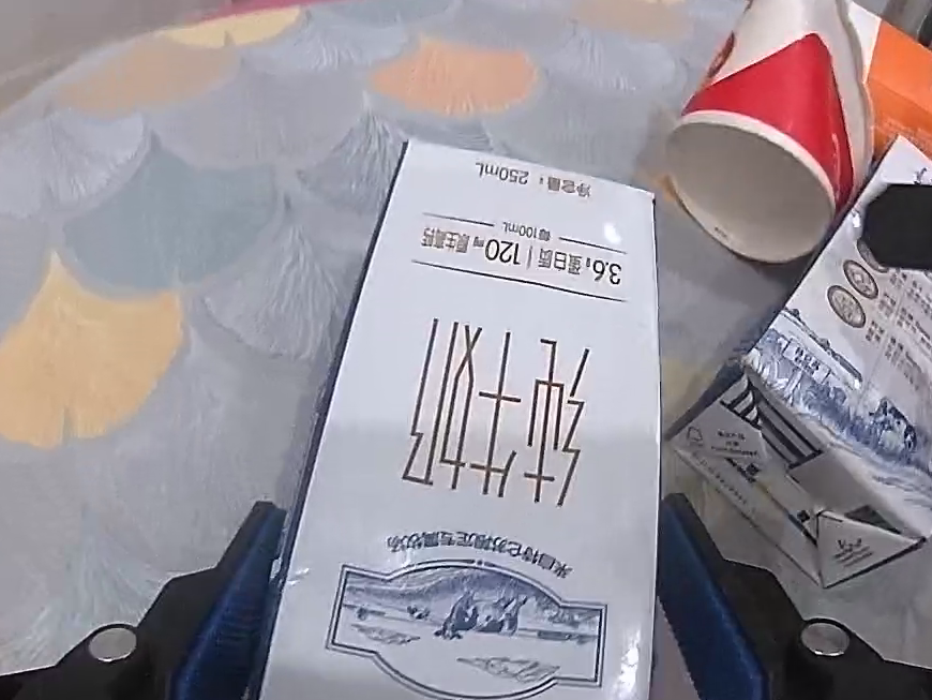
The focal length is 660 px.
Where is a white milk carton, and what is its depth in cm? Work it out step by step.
Location: (498, 387)
Edges: (301, 494), (656, 563)
Span in pixels = √((656 − 301)² + (563 − 494)²) = 362 px
Real span ≈ 5.2 cm
Depth = focal length × real span / span in pixels = 660 × 5.2 / 362 = 9.5 cm
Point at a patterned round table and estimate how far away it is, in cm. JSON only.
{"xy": [48, 280], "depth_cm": 13.7}
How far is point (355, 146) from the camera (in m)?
0.18
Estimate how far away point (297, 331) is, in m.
0.14
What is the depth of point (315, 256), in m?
0.15
